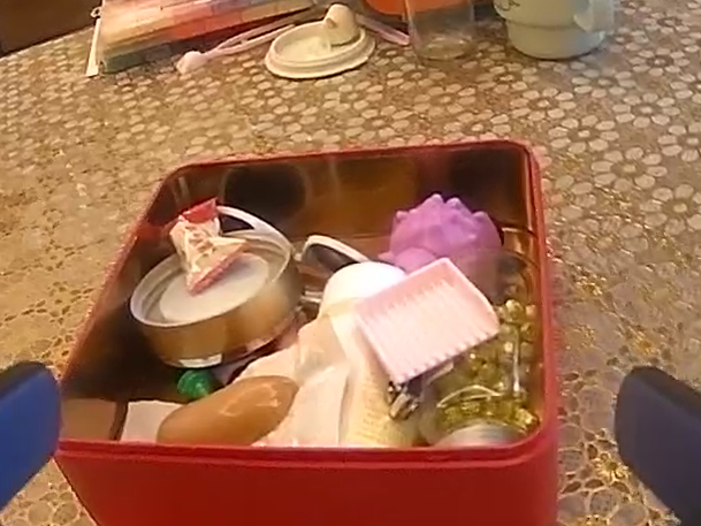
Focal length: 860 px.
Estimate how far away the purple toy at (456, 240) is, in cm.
37.3
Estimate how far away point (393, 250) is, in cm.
37.3
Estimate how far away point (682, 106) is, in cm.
51.0
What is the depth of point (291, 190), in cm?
42.7
